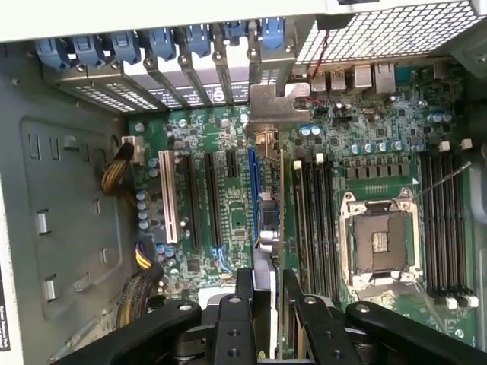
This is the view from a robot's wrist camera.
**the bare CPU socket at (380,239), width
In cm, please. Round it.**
Roughly 8 cm.

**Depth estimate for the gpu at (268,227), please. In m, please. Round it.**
Roughly 0.15 m.

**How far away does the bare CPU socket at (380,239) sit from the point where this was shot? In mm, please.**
Roughly 287 mm.

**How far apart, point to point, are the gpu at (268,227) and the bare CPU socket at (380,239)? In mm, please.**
Roughly 189 mm.

